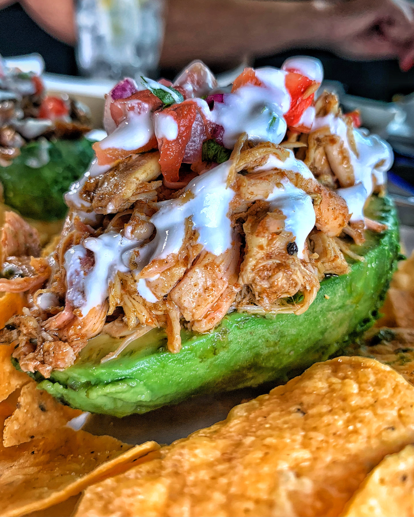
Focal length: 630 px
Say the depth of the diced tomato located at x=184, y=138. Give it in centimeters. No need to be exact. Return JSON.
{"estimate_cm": 17}
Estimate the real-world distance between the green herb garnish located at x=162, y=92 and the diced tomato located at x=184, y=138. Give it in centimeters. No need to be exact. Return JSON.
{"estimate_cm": 2}
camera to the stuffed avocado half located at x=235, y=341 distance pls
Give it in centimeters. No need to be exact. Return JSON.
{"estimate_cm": 17}
